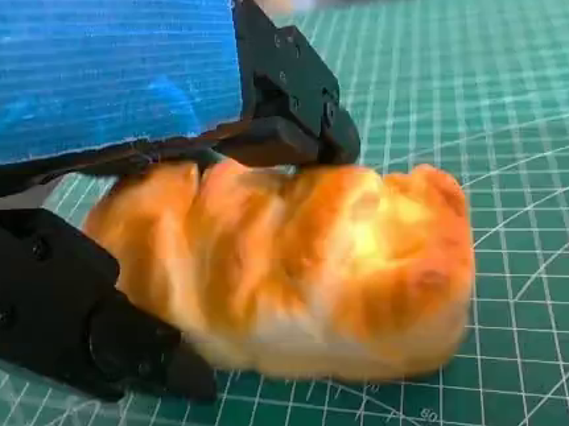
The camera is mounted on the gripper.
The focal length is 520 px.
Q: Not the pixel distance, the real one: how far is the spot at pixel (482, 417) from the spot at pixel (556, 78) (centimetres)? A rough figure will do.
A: About 16 centimetres.
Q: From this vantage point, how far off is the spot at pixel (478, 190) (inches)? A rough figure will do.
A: About 7 inches.
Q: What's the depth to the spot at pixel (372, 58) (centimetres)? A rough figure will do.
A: About 27 centimetres.
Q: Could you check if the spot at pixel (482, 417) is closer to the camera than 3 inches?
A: No.
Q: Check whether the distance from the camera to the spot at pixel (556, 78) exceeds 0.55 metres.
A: No.
